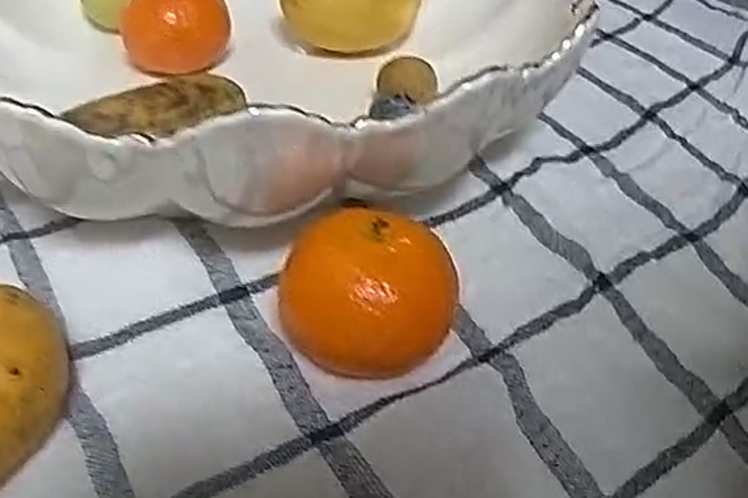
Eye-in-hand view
Prompt: If the small brown fruit seen at (404, 77) is struck on the side facing toward the spotted banana, which way does it get knocked from the camera's view, right or left?
a. right
b. left
Response: a

Prompt: Which direction should the spotted banana be nudged, right or left, to bring it sideways toward the large orange seen at (368, 294) in the picture?
a. right
b. left
Response: a

